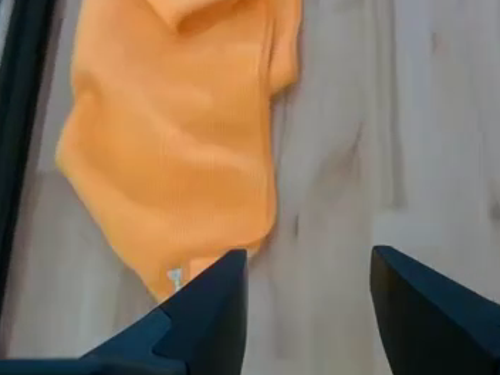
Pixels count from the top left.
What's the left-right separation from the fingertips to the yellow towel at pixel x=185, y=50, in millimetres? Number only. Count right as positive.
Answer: -63
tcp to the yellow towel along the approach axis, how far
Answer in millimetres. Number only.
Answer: 220
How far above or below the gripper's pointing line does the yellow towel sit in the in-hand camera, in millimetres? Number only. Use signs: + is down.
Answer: -37
